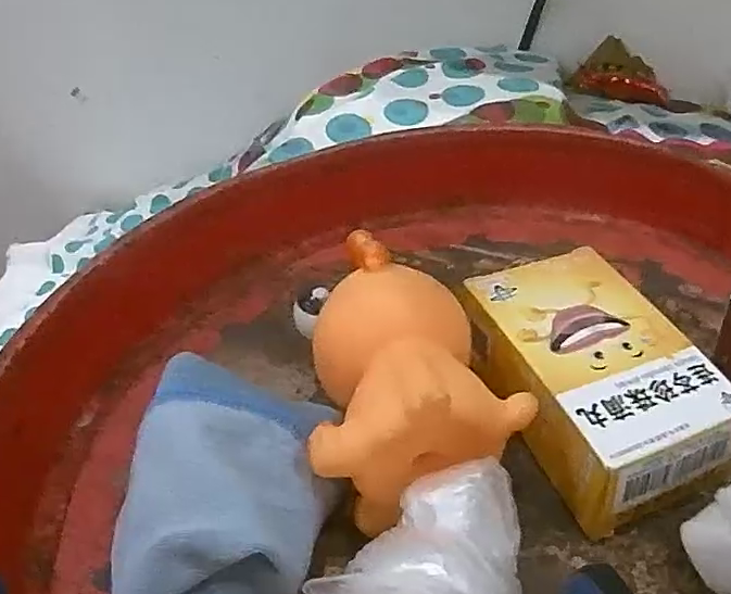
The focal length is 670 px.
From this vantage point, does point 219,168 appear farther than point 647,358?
Yes

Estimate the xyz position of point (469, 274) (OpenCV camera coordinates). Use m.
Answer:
(0.042, -0.010, 0.271)

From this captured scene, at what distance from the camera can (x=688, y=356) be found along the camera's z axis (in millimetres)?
176

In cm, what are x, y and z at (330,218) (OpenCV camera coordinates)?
(-1.5, -3.5, 30.1)

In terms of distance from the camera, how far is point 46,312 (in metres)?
0.214

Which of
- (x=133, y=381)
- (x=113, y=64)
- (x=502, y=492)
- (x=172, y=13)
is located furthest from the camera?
(x=113, y=64)

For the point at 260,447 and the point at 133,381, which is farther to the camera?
the point at 133,381

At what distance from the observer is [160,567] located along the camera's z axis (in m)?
0.137

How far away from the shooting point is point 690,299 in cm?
24.4

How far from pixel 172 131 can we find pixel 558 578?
0.570 metres

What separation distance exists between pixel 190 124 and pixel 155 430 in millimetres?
502

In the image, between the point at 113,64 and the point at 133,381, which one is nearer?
the point at 133,381

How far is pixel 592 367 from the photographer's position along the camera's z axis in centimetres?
17.6

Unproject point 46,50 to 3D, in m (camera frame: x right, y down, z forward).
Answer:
(-0.323, -0.269, 0.613)

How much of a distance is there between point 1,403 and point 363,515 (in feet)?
0.388

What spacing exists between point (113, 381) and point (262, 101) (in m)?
0.384

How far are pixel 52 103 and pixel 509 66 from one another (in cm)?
49.9

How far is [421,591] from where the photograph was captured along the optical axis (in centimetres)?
11.8

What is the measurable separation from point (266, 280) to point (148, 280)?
2.02 inches

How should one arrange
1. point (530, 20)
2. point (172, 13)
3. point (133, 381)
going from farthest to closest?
point (172, 13) > point (530, 20) > point (133, 381)

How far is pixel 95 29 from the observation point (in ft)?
1.895

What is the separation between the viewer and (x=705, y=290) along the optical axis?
0.248 m

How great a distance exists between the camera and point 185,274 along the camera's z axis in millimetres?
269
